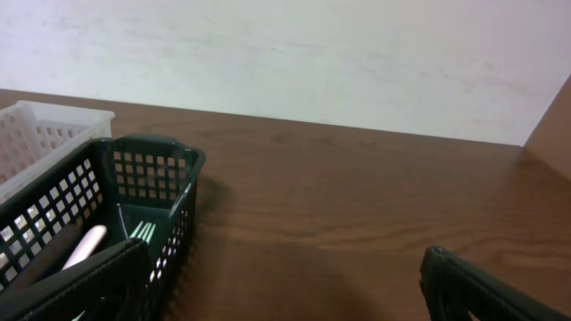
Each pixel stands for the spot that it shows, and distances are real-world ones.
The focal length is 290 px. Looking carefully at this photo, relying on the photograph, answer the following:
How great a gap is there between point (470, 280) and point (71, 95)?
28.56 inches

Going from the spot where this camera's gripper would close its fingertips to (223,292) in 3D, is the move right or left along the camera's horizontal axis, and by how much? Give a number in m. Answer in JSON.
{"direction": "left", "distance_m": 0.055}

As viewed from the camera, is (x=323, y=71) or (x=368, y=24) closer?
(x=368, y=24)

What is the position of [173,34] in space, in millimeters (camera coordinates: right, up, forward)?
(-197, 225, 519)

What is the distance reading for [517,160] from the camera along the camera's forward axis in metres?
0.571

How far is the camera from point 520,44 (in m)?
0.516

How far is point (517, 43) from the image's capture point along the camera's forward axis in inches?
20.30

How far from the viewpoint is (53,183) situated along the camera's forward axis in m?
0.252

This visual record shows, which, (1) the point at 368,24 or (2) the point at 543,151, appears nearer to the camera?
(1) the point at 368,24

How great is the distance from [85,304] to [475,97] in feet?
2.230

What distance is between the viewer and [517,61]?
53.2cm

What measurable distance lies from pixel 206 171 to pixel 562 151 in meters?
0.659

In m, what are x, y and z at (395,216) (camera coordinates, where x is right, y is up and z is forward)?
(0.151, -0.076, 0.386)

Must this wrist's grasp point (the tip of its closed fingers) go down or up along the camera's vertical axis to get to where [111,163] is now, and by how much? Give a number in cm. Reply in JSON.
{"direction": "up", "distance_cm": 3.0}

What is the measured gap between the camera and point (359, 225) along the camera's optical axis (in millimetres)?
364

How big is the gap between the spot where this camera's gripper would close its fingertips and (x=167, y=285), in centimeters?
21.0

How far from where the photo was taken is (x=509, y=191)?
470 millimetres

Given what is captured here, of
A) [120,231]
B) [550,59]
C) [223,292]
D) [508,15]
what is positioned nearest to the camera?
[223,292]

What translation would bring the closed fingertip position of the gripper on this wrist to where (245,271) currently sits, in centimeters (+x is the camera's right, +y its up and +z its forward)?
(-3.7, -7.7, 19.4)

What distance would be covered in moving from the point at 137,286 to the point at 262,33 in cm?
49.8

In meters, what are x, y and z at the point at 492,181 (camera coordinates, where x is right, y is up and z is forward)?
(0.361, -0.038, 0.492)

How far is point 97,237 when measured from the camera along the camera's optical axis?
0.283 metres

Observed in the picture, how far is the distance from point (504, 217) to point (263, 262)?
0.355m

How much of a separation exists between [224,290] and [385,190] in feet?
0.910

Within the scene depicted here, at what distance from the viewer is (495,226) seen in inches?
15.36

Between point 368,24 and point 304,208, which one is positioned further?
point 368,24

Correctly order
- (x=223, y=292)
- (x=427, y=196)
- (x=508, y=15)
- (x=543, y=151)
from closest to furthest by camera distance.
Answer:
(x=223, y=292), (x=427, y=196), (x=508, y=15), (x=543, y=151)
